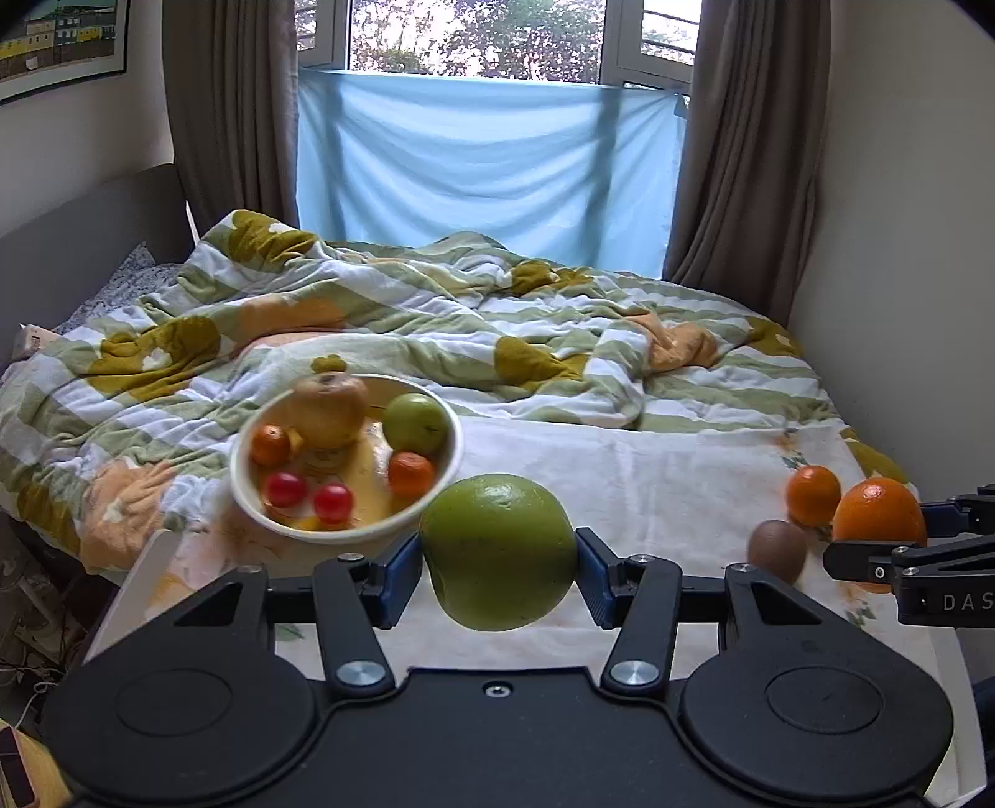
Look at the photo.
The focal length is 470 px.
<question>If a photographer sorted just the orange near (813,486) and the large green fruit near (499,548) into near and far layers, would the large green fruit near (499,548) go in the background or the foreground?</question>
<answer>the foreground</answer>
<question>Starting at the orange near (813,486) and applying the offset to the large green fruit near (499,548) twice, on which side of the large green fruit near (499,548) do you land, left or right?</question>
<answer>left</answer>
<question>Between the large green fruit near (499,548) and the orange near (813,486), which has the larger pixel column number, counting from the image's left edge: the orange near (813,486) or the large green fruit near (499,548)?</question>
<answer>the orange</answer>
